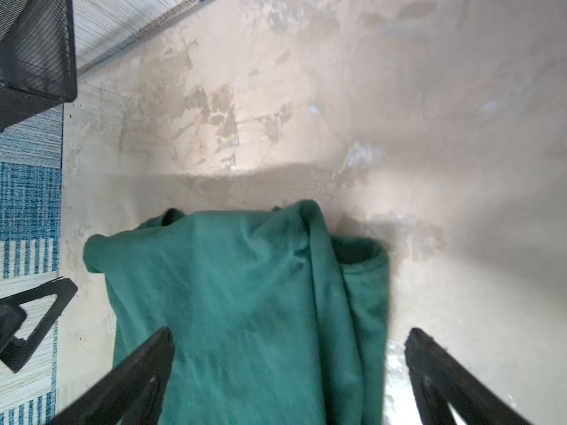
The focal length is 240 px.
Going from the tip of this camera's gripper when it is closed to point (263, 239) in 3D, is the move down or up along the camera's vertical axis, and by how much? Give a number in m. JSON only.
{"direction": "up", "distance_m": 0.035}

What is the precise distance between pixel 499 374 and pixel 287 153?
6.48 inches

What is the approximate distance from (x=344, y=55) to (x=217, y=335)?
203 millimetres

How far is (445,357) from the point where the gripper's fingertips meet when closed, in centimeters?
5.4

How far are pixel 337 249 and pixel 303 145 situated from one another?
0.073m

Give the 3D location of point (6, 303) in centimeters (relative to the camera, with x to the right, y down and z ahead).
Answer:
(-17.0, 5.2, 15.3)

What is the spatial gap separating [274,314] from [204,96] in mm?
197

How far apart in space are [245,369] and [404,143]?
0.552ft

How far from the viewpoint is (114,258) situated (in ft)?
0.679

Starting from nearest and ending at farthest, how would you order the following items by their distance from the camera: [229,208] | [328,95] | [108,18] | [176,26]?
[328,95]
[229,208]
[176,26]
[108,18]

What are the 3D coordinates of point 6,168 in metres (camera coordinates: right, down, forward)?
(-0.526, -0.079, 0.469)

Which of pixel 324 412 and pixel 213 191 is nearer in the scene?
pixel 324 412

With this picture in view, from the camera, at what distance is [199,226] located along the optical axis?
0.178 meters

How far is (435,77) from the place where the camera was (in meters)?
0.125

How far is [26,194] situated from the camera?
49.3 centimetres

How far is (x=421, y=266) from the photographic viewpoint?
12.9 centimetres

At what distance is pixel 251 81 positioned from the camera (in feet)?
0.652

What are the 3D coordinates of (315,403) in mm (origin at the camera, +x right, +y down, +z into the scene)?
(18, 99, 134)

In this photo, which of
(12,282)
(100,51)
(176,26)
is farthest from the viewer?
(12,282)

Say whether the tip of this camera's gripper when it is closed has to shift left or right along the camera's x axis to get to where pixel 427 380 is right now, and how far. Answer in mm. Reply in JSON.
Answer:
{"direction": "right", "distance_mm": 48}

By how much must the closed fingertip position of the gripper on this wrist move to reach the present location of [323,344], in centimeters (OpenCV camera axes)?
(2.1, 2.0, 4.0)

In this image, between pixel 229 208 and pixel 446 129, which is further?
pixel 229 208

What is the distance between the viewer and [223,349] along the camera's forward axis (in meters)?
0.176

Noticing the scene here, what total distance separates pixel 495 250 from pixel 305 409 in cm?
12.8

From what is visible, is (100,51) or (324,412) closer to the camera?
(324,412)

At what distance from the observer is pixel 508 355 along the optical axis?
0.358 ft

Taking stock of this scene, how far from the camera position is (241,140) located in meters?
0.205
